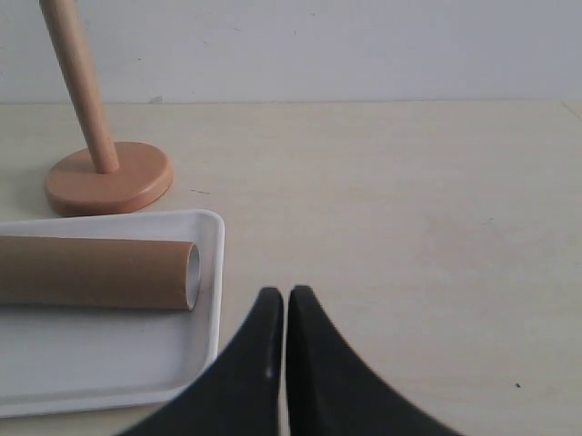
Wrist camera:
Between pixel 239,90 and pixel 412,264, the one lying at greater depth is pixel 239,90.
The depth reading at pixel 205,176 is 48.5 centimetres.
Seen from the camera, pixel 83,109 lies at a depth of 39.3 centimetres.
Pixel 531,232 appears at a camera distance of 39.5 centimetres.
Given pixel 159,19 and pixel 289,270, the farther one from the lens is pixel 159,19.
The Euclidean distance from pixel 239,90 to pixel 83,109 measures 28.6 centimetres.
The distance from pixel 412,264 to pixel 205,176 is 23.9 centimetres.
